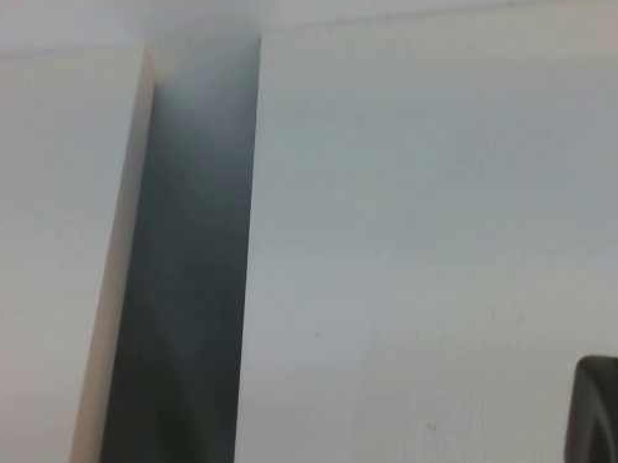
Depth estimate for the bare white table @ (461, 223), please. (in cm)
38.8
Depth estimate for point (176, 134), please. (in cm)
65.5
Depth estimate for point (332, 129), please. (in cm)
47.4
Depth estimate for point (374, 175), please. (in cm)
43.2
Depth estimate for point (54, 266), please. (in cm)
40.3
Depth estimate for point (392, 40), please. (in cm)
55.9
